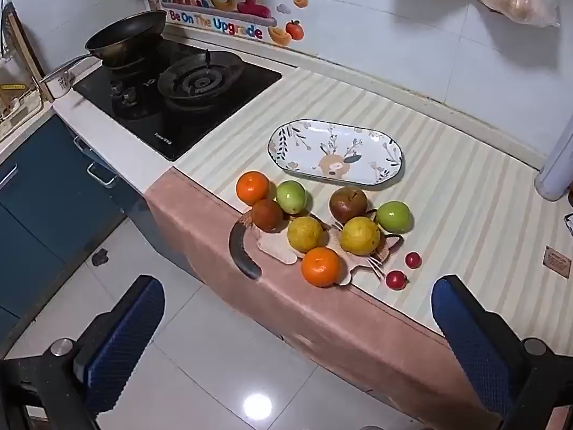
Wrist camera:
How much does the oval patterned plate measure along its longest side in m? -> 0.280 m
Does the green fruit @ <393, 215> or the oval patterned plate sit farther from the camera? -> The oval patterned plate
